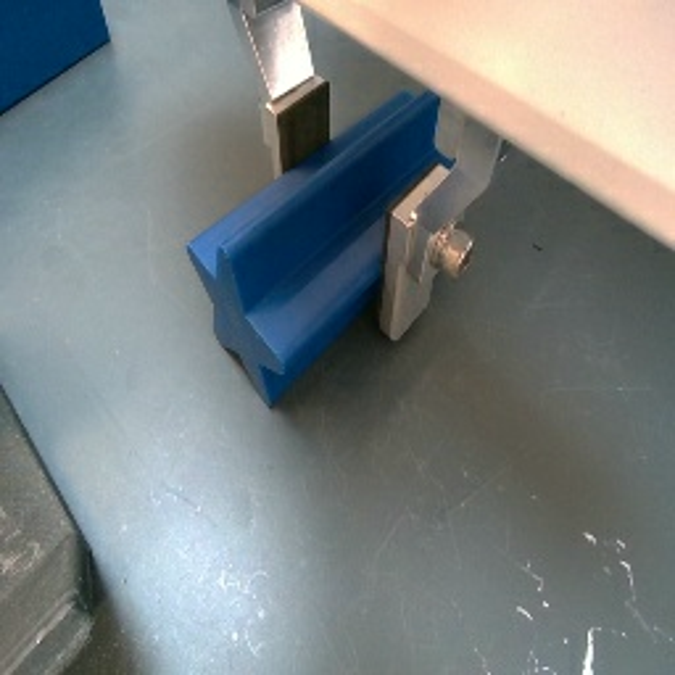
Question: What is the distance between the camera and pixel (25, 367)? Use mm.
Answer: 128 mm.

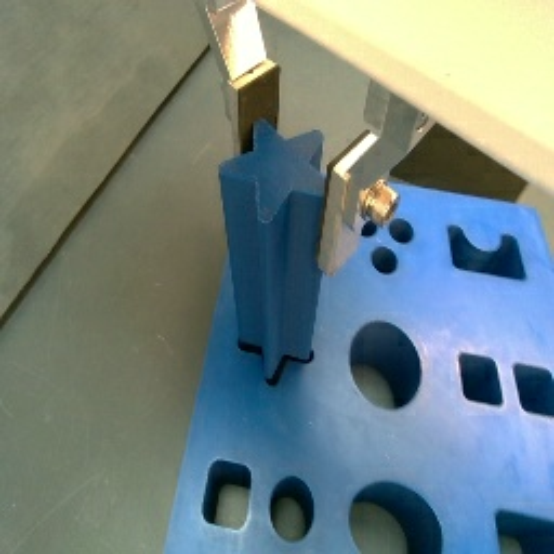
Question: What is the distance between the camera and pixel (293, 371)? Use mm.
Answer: 199 mm.

